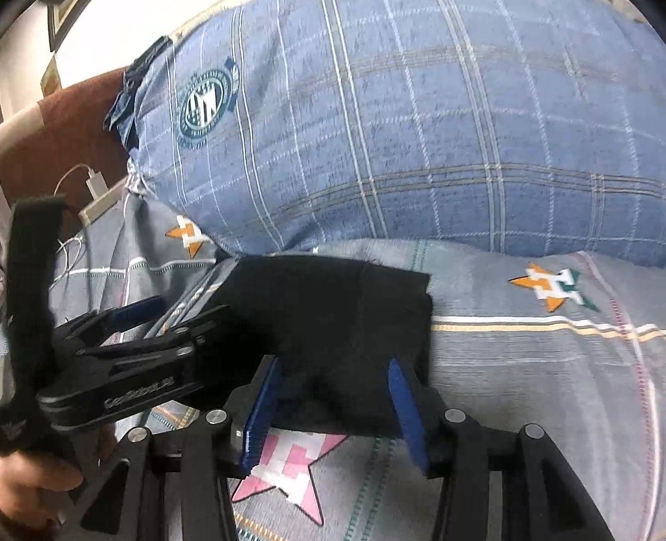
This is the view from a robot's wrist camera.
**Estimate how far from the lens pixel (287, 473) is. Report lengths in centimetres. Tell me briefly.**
The depth is 15.0 centimeters.

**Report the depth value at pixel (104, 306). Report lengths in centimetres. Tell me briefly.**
The camera is 28.8 centimeters from pixel (104, 306).

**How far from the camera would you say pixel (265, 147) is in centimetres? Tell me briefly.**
The camera is 33.3 centimeters from pixel (265, 147).

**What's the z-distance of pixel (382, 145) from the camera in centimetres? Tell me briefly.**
The camera is 29.2 centimeters from pixel (382, 145).

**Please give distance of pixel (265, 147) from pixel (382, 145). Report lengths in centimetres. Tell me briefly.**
Estimated: 15.2 centimeters.

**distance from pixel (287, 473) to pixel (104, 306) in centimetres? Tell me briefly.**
33.3 centimeters or so.

